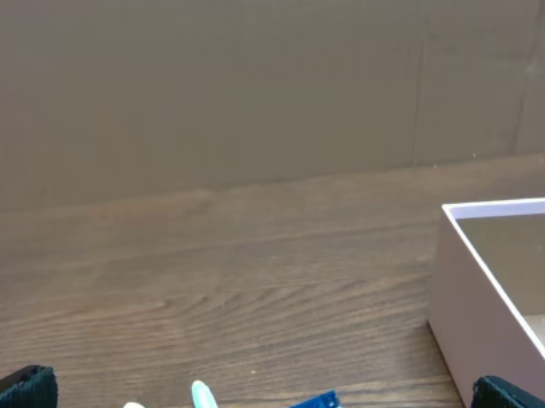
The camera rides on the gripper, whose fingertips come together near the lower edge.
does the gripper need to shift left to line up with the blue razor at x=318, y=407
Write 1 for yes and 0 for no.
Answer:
0
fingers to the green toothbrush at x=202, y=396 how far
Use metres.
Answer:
0.216
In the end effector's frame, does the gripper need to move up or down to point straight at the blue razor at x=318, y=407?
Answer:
down
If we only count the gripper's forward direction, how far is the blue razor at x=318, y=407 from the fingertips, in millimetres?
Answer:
129
